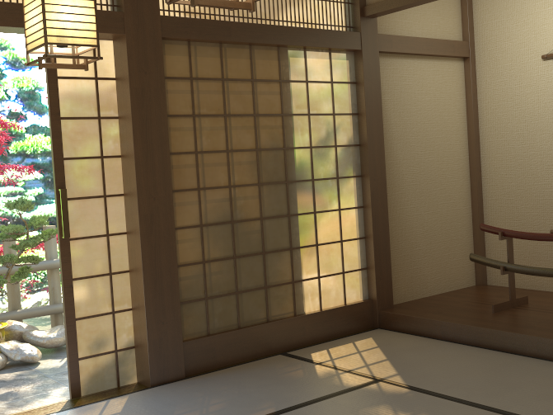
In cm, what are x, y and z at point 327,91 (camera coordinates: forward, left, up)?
(568, -40, 90)

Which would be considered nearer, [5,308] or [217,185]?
[217,185]

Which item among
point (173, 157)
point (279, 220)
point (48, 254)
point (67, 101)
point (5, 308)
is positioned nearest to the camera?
point (67, 101)

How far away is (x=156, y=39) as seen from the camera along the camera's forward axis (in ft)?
15.3

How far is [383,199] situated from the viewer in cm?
593

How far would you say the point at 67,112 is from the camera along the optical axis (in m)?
4.53

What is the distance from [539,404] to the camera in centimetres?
387

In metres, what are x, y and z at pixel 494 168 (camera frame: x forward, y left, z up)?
(6.59, -1.96, 0.35)

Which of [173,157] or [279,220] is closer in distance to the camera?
[173,157]

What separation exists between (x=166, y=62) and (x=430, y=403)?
8.83 feet

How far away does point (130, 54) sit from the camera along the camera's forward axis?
4.56 meters

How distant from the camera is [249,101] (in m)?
5.23

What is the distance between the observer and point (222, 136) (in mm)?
5091

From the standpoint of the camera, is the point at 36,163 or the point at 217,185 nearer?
the point at 217,185

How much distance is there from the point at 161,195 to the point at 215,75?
0.97 m

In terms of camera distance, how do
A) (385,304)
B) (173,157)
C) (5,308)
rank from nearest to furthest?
(173,157) < (385,304) < (5,308)

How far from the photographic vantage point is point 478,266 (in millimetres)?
6731

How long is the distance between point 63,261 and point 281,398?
1563mm

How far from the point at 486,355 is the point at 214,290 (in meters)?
1.88

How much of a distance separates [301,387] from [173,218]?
4.41 ft

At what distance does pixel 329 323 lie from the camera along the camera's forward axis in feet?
18.5

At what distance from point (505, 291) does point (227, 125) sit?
2.95 metres

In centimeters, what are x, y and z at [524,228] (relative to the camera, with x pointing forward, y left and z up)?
(639, -217, -19)
